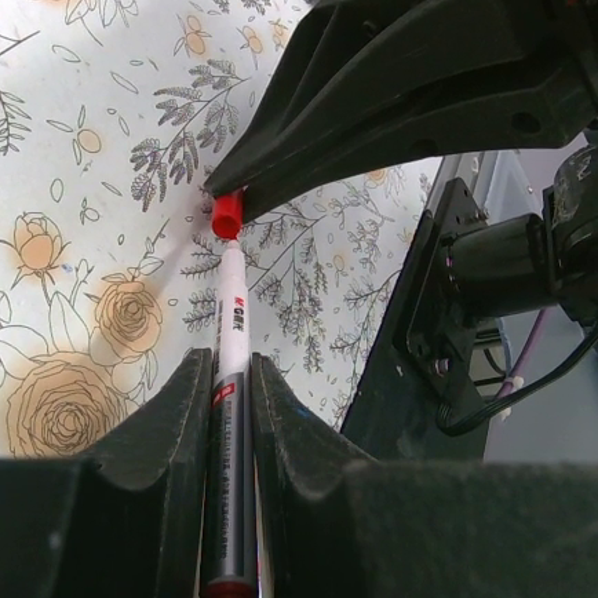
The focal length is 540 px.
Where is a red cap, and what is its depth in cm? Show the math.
Location: (228, 205)
Endpoints: (226, 194), (226, 239)
Apparent size = 239 - 194 = 45 px
True size ≈ 1.7 cm
Depth = focal length · true size / apparent size = 540 · 1.7 / 45 = 20.4 cm
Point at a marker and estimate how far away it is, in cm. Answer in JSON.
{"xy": [228, 573], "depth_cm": 8.8}
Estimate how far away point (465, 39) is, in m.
0.135
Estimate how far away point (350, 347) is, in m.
0.278
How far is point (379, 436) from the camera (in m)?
0.278
